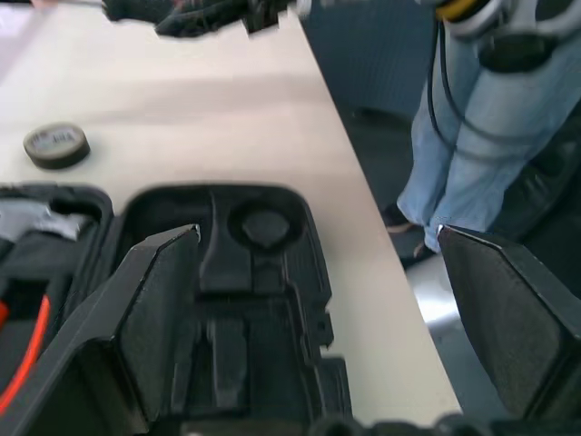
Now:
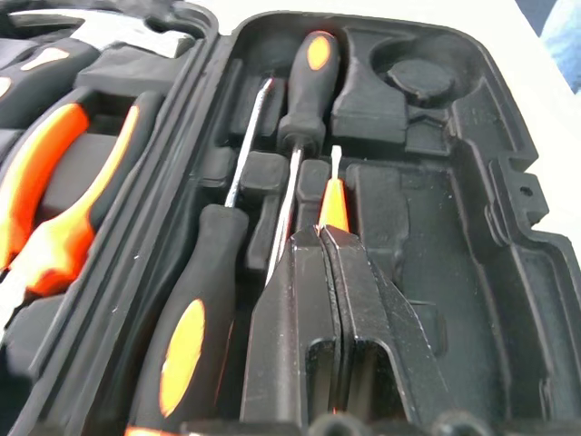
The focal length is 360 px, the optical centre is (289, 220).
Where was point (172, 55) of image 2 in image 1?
[74, 238]
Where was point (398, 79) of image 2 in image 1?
[250, 231]
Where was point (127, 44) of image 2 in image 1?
[37, 230]
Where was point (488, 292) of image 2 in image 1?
[306, 397]
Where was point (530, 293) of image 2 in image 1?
[321, 401]
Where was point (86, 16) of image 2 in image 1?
[1, 208]
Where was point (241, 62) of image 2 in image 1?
[130, 236]
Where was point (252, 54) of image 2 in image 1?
[139, 225]
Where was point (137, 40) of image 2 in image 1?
[45, 226]
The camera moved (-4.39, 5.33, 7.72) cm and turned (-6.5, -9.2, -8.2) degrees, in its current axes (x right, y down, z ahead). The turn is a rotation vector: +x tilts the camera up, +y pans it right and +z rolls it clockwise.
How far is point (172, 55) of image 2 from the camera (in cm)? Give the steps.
Same point in image 1: (74, 238)
Lens distortion: small
Without the rotation = (74, 238) rotated by (6.5, 9.2, 8.2) degrees = (148, 173)
Disparity in y = 173 - 55 = 118 px
Pixels from centre = 173 - 220 = -47 px
Depth = (focal length · move down - pixels from centre · move ahead) / disparity = (360 · 5.33 - (-47) · 7.72) / 118 = (1918.8 - (-362.84)) / 118 = 2281.64 / 118 = 19.3 cm
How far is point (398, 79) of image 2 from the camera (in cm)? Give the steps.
Same point in image 1: (250, 231)
Lens distortion: small
Without the rotation = (250, 231) rotated by (6.5, 9.2, 8.2) degrees = (310, 189)
Disparity in y = 189 - 79 = 110 px
Pixels from centre = 189 - 220 = -31 px
Depth = (focal length · move down - pixels from centre · move ahead) / disparity = (360 · 5.33 - (-31) · 7.72) / 110 = (1918.8 - (-239.32)) / 110 = 2158.12 / 110 = 19.6 cm
